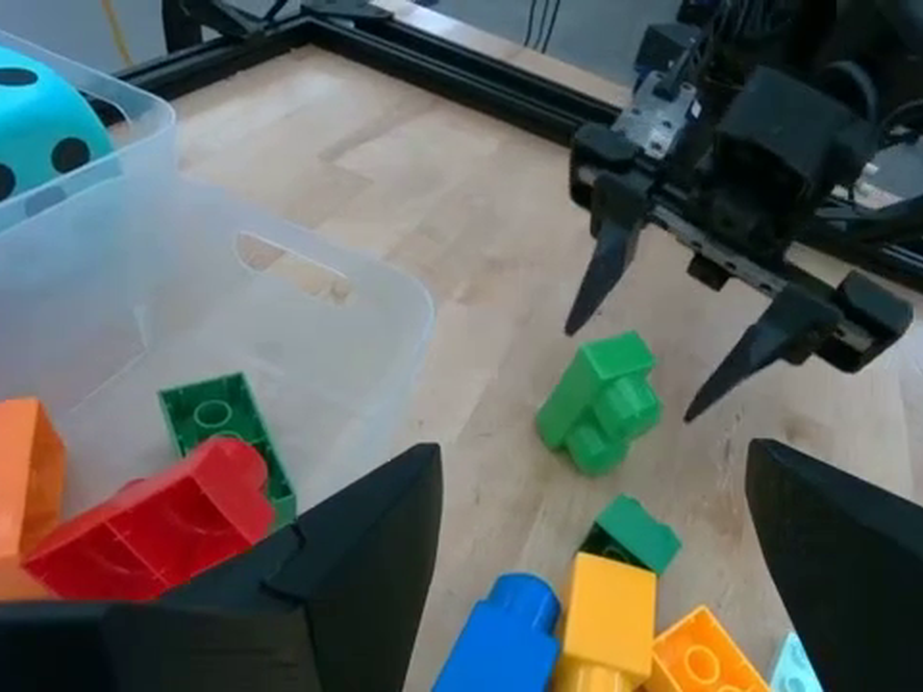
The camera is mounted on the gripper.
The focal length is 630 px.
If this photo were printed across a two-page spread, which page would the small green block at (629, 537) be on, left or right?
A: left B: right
B
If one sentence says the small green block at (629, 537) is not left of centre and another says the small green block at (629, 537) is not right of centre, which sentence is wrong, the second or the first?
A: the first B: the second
B
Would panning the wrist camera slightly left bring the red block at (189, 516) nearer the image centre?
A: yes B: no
A
